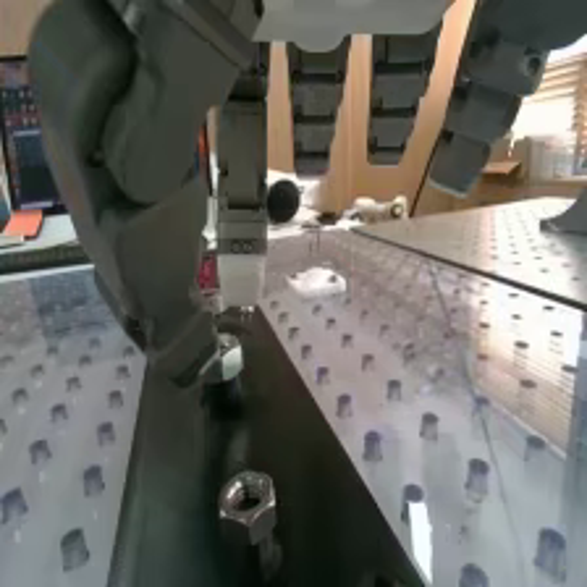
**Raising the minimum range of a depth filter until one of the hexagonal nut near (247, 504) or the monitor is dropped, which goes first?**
the hexagonal nut

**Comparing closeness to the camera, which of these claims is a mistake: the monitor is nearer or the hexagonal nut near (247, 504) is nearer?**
the monitor is nearer

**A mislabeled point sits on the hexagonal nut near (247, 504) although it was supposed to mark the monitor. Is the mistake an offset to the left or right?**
right

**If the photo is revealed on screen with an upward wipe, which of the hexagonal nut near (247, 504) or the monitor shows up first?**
the hexagonal nut

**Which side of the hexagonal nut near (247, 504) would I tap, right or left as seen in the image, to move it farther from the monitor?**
left

